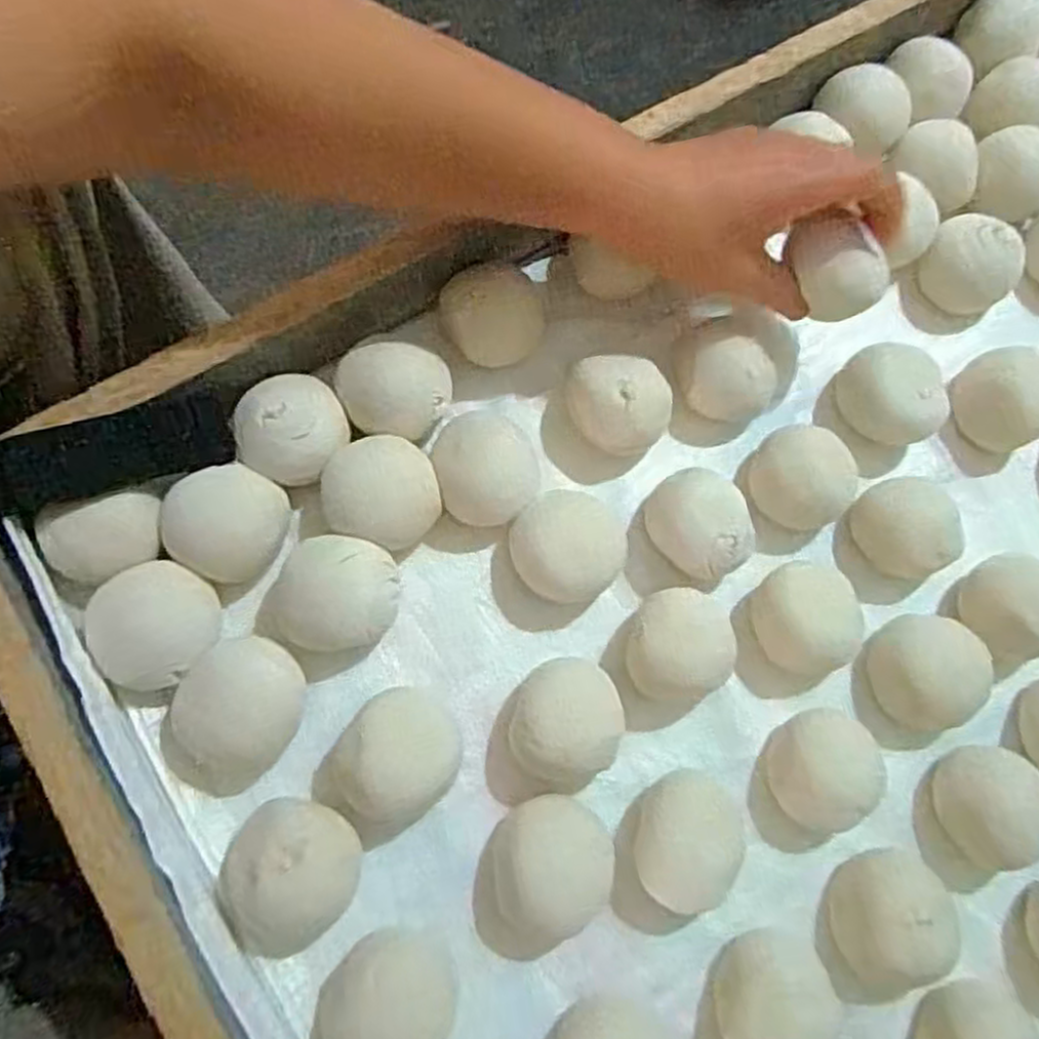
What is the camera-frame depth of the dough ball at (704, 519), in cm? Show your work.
Opposite edges: (661, 482), (742, 564)
Actual size across the line of sight ~ 5.9 cm
Size in pixels = sqrt((742 - 661)**2 + (564 - 482)**2) = 115 px
Focal length ~ 780 px
Depth = focal length * actual size / size in pixels = 780 * 5.9 / 115 = 40.0 cm
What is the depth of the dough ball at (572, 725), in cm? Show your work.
Opposite edges: (565, 658), (565, 792)
Actual size across the line of sight ~ 6.4 cm
Size in pixels = 792 - 658 = 134 px
Depth = focal length * actual size / size in pixels = 780 * 6.4 / 134 = 37.3 cm
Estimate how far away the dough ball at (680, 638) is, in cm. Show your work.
Opposite edges: (680, 587), (680, 702)
Actual size across the line of sight ~ 5.6 cm
Size in pixels = 702 - 587 = 115 px
Depth = focal length * actual size / size in pixels = 780 * 5.6 / 115 = 38.0 cm
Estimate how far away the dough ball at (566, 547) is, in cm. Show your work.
Opposite edges: (507, 547), (627, 547)
Actual size across the line of sight ~ 6.0 cm
Size in pixels = 627 - 507 = 120 px
Depth = focal length * actual size / size in pixels = 780 * 6.0 / 120 = 39.0 cm
